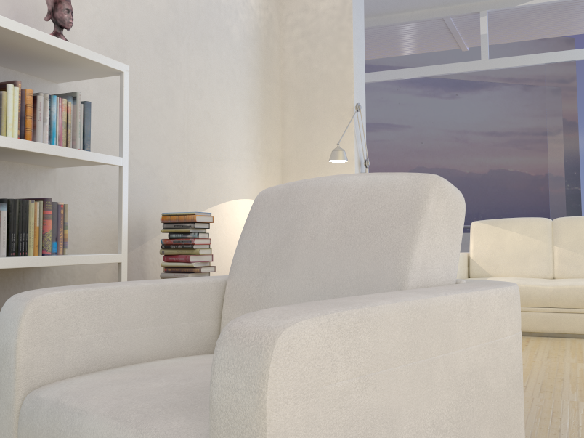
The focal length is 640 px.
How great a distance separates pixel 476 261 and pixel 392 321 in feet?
14.1

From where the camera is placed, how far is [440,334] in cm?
122

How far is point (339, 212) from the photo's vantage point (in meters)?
1.63

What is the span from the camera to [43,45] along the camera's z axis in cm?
271

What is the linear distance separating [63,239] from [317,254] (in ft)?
5.39

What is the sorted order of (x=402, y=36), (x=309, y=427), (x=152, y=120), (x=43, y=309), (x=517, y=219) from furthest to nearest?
1. (x=402, y=36)
2. (x=517, y=219)
3. (x=152, y=120)
4. (x=43, y=309)
5. (x=309, y=427)

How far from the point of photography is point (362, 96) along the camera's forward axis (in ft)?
19.3

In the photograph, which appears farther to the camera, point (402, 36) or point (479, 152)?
point (479, 152)

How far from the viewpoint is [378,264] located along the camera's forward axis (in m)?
1.49

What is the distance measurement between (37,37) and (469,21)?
6.75 meters

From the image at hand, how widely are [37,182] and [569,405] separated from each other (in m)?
2.65

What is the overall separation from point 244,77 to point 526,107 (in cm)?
1006

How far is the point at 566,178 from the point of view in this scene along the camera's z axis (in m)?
7.35

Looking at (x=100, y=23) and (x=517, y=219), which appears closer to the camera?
(x=100, y=23)

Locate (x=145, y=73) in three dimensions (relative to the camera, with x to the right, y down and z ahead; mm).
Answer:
(-926, -924, 4065)

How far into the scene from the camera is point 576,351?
153 inches

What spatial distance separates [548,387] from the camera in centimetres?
297

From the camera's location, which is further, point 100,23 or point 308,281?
point 100,23

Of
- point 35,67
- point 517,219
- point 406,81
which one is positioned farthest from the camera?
point 406,81

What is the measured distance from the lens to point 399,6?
7.88 metres

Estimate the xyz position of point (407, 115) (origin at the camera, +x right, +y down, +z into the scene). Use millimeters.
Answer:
(2336, -2094, 12873)

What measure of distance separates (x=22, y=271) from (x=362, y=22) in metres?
4.01

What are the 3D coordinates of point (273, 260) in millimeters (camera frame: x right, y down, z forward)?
(-49, 110, 1720)
